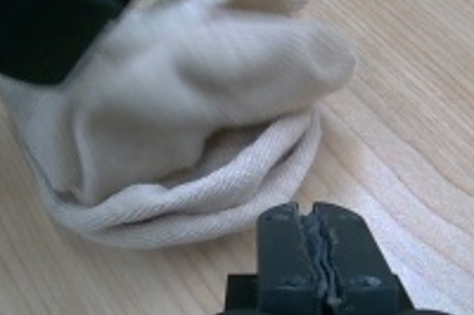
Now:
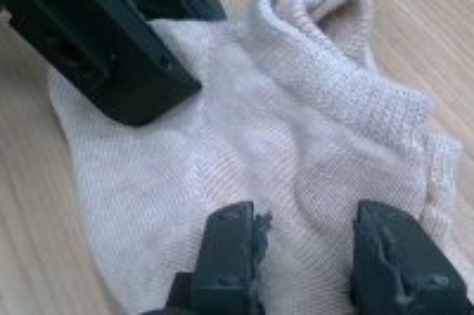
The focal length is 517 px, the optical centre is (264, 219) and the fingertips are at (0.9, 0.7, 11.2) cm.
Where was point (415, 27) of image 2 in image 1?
[334, 15]
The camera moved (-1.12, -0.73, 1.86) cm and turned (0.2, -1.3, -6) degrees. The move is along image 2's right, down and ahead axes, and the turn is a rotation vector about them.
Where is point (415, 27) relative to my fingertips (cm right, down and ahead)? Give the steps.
Same point in image 1: (334, 15)
Lens distortion: small
Corrected for the turn = (334, 15) rotated by (-0.2, 1.3, 6) degrees = (367, 25)
Shift in x = 367 - 415 = -48 px
Pixels from centre = 367 - 264 = 103 px
Depth = (focal length * move right - pixels from centre * move ahead) / shift = (517 * (-1.12) - 103 * 1.86) / (-48) = (-579.04 - 191.58) / (-48) = -770.62 / (-48) = 16.1 cm
Right of the camera = (x - centre x) * depth / focal length = (415 - 264) * 16.1 / 517 = 4.7 cm
Down from the camera = (y - centre y) * depth / focal length = (27 - 219) * 16.1 / 517 = -6.0 cm
From the fingertips = (right, down, depth) - fingertips = (4.7, -6.0, 16.1) - (0.9, 0.7, 11.2) = (3.8, -6.7, 4.9) cm
Is that point where the fingertips would close? no
